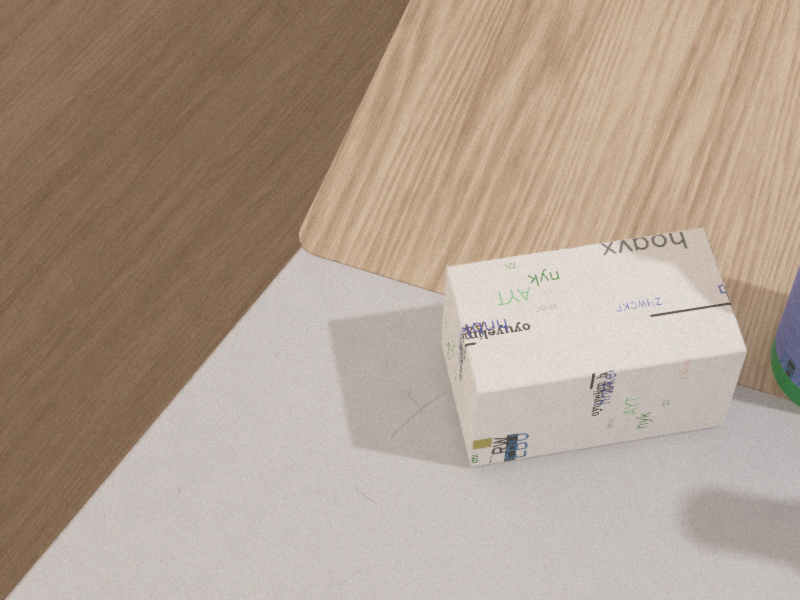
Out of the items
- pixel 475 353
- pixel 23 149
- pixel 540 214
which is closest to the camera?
pixel 475 353

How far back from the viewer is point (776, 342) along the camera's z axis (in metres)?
0.926

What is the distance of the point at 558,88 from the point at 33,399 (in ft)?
3.645

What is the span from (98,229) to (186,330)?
0.592 feet

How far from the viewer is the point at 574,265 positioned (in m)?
0.883

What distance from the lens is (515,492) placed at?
89.8 cm

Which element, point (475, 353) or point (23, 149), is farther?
point (23, 149)

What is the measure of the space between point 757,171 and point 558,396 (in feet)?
0.745

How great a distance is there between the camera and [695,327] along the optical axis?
34.00 inches

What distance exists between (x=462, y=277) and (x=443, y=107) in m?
0.183

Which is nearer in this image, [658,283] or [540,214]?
[658,283]

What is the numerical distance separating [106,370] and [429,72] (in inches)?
41.80

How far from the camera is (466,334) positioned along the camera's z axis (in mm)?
860

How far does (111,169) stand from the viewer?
85.91 inches

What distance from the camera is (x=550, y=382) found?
0.847 m

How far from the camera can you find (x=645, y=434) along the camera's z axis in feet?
2.985

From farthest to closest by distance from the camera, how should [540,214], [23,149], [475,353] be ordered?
[23,149] > [540,214] > [475,353]

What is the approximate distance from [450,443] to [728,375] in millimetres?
144

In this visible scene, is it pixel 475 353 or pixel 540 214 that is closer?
pixel 475 353

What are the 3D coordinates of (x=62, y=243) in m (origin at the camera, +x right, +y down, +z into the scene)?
(-0.397, -0.066, 2.121)

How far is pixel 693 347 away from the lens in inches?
33.76

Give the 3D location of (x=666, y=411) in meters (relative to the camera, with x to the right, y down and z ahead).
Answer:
(0.132, 0.055, 0.893)

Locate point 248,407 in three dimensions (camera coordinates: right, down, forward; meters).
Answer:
(-0.078, 0.055, 0.923)
